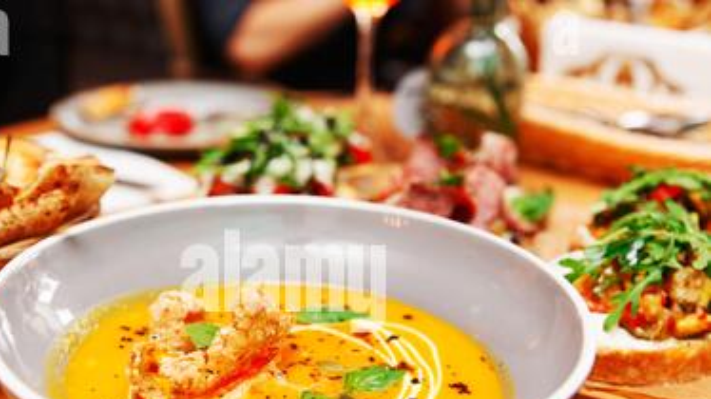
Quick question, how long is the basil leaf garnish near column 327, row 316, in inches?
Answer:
1.1 in
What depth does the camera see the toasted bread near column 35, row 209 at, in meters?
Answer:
0.558 m
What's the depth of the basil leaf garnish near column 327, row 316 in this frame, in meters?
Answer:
0.572 m
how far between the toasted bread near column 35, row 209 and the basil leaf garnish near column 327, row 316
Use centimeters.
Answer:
12.2 cm
